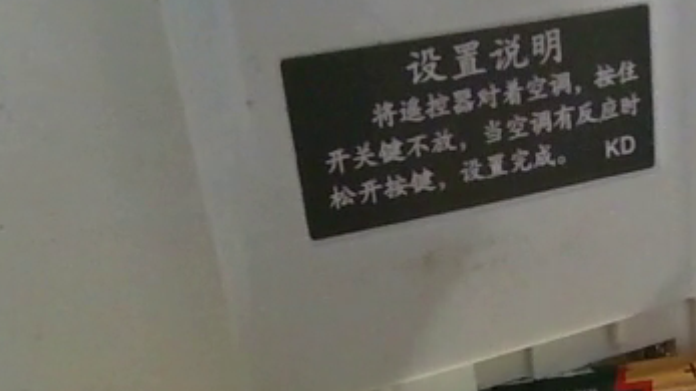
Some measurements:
The object referred to as the black label at (x=418, y=127) is roughly 37 mm long.
For the black label at (x=418, y=127), the width is 17 mm.
